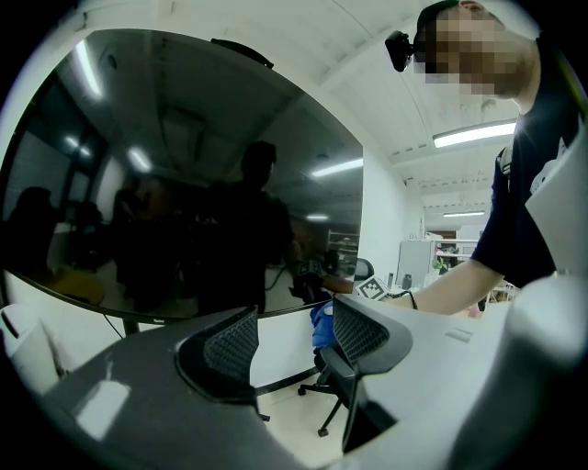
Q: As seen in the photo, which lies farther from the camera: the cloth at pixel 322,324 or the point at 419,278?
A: point at 419,278
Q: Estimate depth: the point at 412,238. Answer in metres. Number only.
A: 2.21
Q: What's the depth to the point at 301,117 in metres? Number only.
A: 0.36
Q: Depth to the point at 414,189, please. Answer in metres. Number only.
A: 2.35
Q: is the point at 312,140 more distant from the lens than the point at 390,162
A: no
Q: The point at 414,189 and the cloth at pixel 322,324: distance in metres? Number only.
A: 3.37
